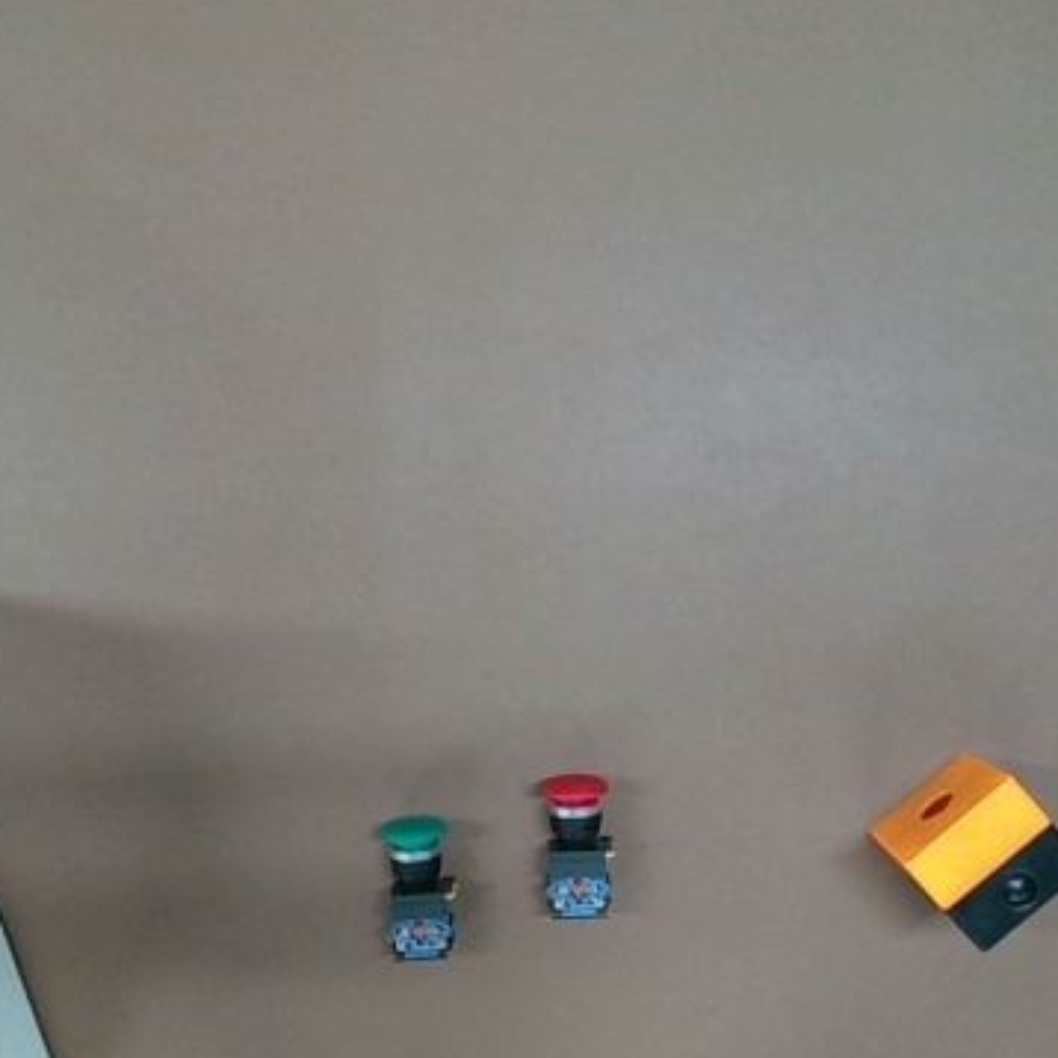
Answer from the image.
Operator: If the arm was aimed at the red button @ (x=571, y=793) but stopped at the orange block @ (x=973, y=817), on which side of its target did it miss, left or right?
a. right
b. left
Robot: a.
Operator: After trading the spots of the orange block @ (x=973, y=817) and the red button @ (x=571, y=793), which way would the orange block @ (x=973, y=817) have moved in the picture, right or left?
a. right
b. left
Robot: b.
